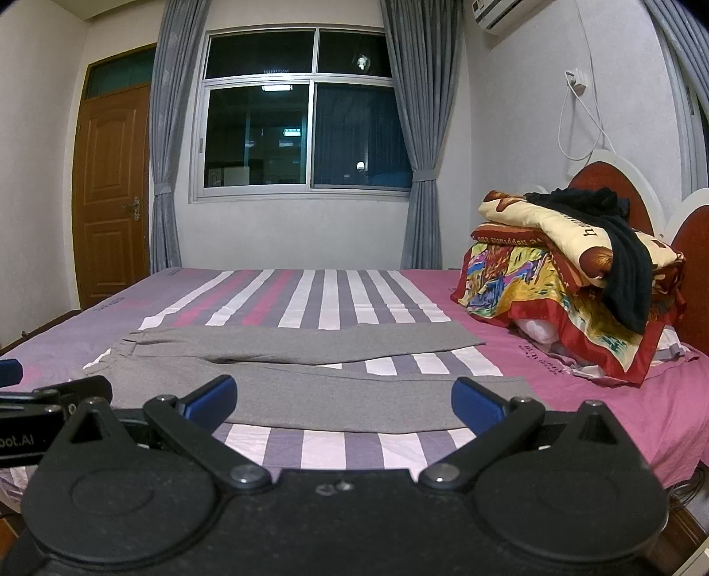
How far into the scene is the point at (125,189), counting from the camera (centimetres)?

Around 198.0 cm

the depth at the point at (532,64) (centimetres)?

Around 126.5 cm

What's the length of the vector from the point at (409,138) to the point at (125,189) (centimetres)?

Around 219.1 cm

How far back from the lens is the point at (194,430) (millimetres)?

Around 70 mm

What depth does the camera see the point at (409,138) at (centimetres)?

Around 213.0 cm

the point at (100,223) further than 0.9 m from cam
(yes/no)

Yes

